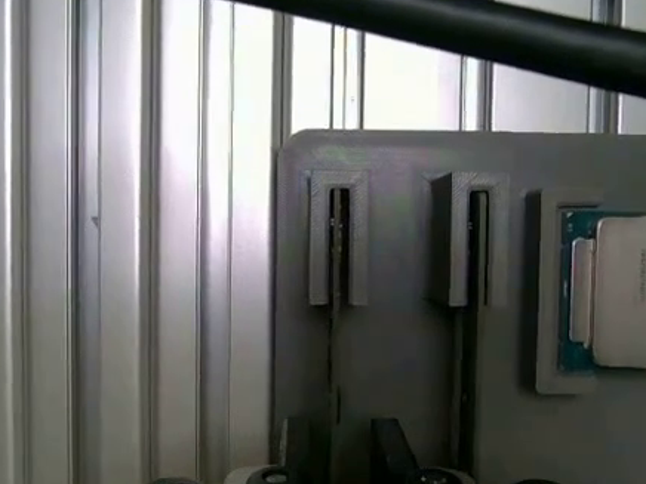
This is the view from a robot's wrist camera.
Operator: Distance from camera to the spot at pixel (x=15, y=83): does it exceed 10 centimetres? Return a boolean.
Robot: True
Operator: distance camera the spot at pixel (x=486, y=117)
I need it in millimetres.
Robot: 184 millimetres
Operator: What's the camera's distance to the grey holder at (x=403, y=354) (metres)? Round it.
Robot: 0.17 metres
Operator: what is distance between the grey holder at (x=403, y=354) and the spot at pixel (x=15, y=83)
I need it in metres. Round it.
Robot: 0.14 metres
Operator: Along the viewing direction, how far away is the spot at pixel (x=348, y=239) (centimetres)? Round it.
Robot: 15 centimetres
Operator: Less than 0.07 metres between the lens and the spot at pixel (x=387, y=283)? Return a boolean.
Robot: False
